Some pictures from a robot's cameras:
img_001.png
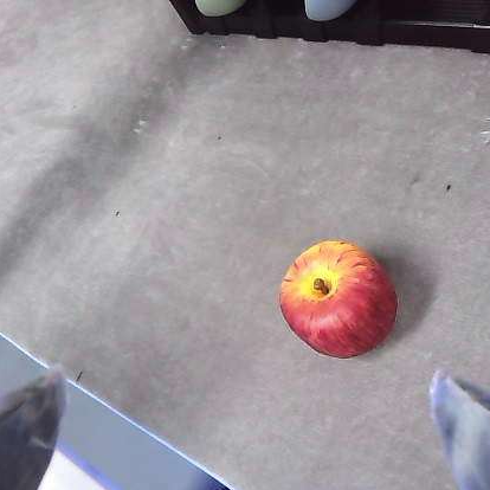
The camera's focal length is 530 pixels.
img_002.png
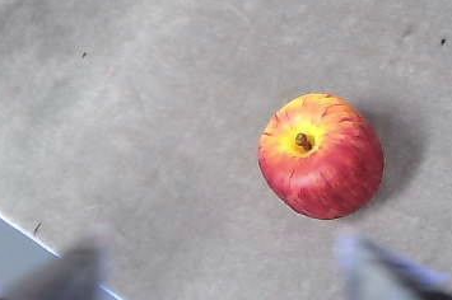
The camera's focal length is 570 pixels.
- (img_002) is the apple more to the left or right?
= right
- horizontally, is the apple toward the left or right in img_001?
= right
